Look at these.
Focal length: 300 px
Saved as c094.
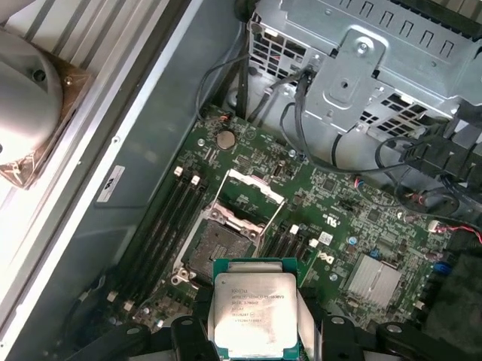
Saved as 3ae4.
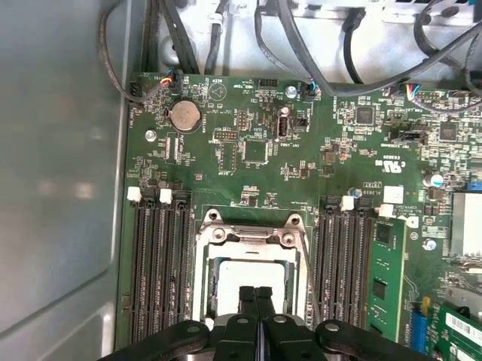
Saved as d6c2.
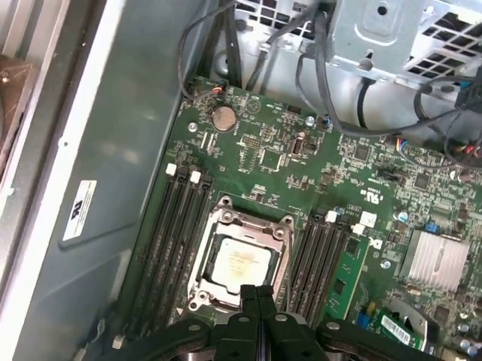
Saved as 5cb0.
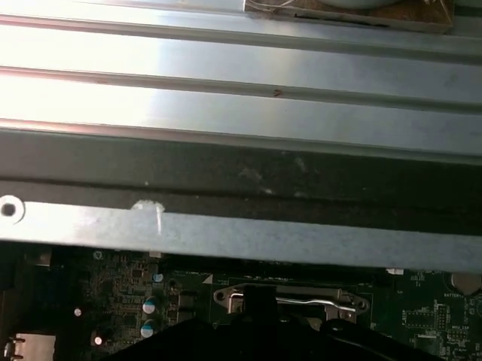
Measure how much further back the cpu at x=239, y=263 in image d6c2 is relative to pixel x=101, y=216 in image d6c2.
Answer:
Behind pixel x=101, y=216 in image d6c2, at a greater camera distance, sits the cpu at x=239, y=263 in image d6c2, by 2.9 inches.
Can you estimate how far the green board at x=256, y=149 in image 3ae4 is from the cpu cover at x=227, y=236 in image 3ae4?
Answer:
From the cpu cover at x=227, y=236 in image 3ae4 to the green board at x=256, y=149 in image 3ae4 it is 2.4 inches.
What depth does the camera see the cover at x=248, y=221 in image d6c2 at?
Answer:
The cover at x=248, y=221 in image d6c2 has a depth from the camera of 9.9 inches.
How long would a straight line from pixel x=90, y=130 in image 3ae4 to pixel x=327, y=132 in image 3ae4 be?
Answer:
distance from pixel x=90, y=130 in image 3ae4 to pixel x=327, y=132 in image 3ae4 is roughly 5.8 inches
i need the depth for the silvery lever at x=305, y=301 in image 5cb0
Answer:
The photo places the silvery lever at x=305, y=301 in image 5cb0 at a depth of 7.6 inches.
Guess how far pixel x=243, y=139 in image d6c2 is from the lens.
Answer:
The estimated depth of pixel x=243, y=139 in image d6c2 from the camera is 10.1 inches.
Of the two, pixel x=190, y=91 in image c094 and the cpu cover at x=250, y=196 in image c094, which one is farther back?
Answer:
Comparing how far pixel x=190, y=91 in image c094 and the cpu cover at x=250, y=196 in image c094 are from the camera, the farther is the cpu cover at x=250, y=196 in image c094.
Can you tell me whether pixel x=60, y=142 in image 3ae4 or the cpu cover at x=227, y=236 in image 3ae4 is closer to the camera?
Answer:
Between pixel x=60, y=142 in image 3ae4 and the cpu cover at x=227, y=236 in image 3ae4, the one more in the foreground is pixel x=60, y=142 in image 3ae4.
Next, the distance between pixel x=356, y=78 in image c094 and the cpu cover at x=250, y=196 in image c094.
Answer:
The straight-line distance between pixel x=356, y=78 in image c094 and the cpu cover at x=250, y=196 in image c094 is 6.1 inches.
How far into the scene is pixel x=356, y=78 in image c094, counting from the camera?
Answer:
From where the picture was taken, pixel x=356, y=78 in image c094 is about 9.9 inches away.
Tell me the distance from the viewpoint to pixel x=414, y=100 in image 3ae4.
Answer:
Along the camera's viewing axis, pixel x=414, y=100 in image 3ae4 is 7.4 inches out.
